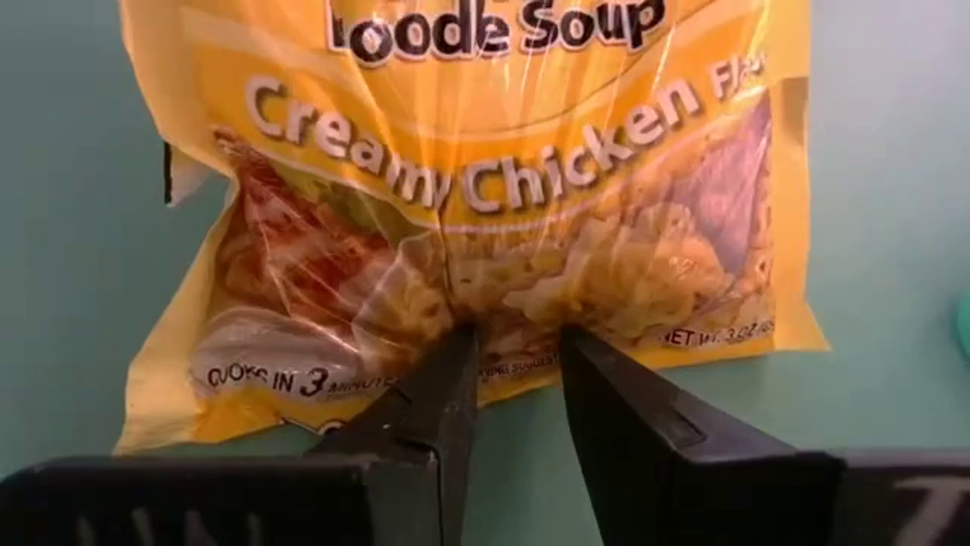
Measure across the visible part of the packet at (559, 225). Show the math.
Real span ~ 12.8 cm
Edge pixels: (214, 225), (807, 225)
Span in pixels = 807 - 214 = 593 px
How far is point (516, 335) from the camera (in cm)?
10.5
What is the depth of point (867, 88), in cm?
14.6
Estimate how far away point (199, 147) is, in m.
0.091
